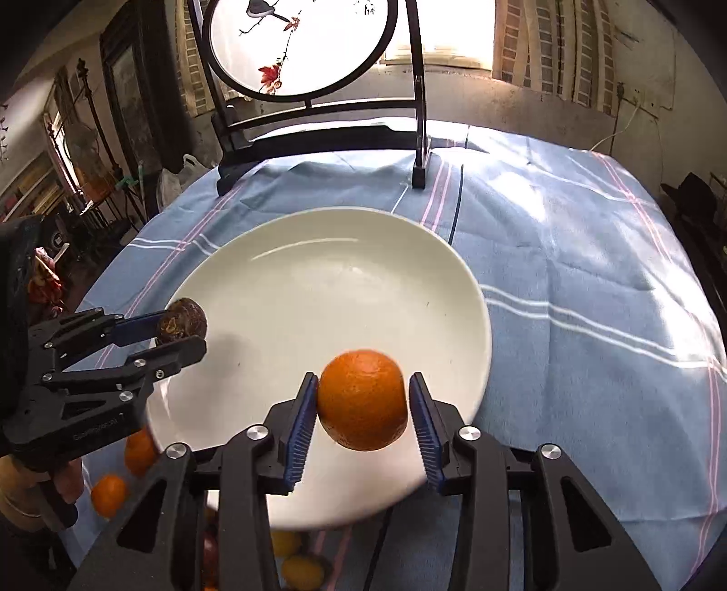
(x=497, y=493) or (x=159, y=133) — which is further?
(x=159, y=133)

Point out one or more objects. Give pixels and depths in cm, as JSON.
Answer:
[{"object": "plate", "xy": [318, 282], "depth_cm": 23.6}, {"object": "passion fruit", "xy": [182, 318], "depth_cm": 15.7}]

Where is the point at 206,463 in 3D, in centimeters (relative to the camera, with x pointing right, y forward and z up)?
(-4.7, 6.5, -4.6)

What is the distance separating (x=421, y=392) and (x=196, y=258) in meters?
0.309

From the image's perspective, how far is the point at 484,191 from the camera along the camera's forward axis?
1.038 ft

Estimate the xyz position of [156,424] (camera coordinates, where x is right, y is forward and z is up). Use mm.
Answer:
(-142, 140, -79)

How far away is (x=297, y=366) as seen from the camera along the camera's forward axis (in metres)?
0.190

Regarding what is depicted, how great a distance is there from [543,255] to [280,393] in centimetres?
26.5

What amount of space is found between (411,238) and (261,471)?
0.199m

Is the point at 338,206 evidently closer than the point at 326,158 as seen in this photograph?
Yes

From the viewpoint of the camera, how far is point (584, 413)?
0.457ft

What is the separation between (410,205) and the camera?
1.032 ft

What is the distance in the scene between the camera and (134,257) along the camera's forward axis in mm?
327

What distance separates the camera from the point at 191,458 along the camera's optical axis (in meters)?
0.061

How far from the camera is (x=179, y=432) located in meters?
0.150

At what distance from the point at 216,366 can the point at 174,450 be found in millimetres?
149

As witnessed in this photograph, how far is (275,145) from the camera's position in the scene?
15.84 inches

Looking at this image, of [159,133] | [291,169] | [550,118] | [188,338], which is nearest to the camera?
[188,338]
